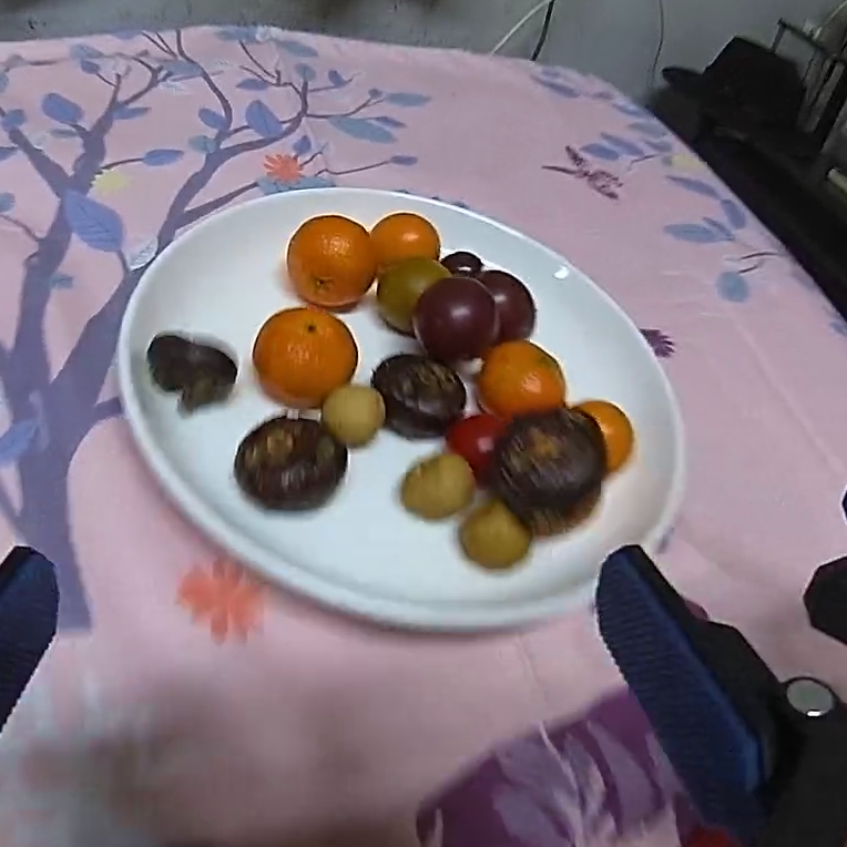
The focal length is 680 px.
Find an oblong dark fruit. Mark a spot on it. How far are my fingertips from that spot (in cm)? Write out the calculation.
Where the fingertips would meet: pixel (324, 546), depth ≈ 13.1 cm
Oblong dark fruit: pixel (424, 391), depth ≈ 28.6 cm
Ahead = object depth - fingertip depth = 28.6 - 13.1 = 15.5 cm
Right of the fingertips ≈ 4.2 cm
Down from the fingertips ≈ -2.5 cm
Straight-line distance = sqrt(ahead^2 + right^2 + down^2) = sqrt(15.5^2 + 4.2^2 + (-2.5)^2) = 16.3 cm
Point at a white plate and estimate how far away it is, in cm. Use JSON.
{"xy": [363, 557], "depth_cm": 24.9}
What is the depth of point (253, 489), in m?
0.248
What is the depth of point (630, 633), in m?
0.097
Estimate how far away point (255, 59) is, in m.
0.518
